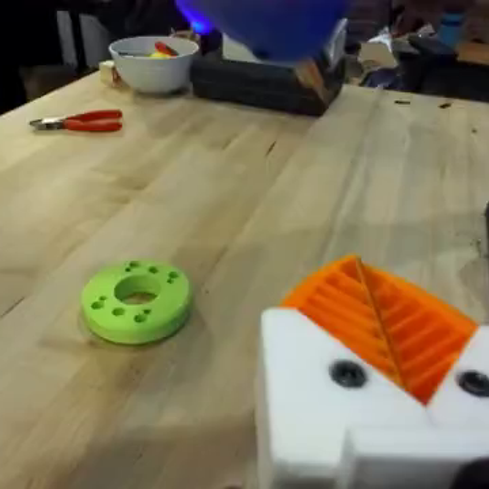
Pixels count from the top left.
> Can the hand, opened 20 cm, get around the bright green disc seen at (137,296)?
Yes
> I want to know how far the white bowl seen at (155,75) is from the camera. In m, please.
The white bowl seen at (155,75) sits about 0.806 m away.
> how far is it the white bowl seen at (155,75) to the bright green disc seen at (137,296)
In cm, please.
I'd say 50.6 cm.
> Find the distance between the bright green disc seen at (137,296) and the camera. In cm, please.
Its depth is about 42.0 cm.
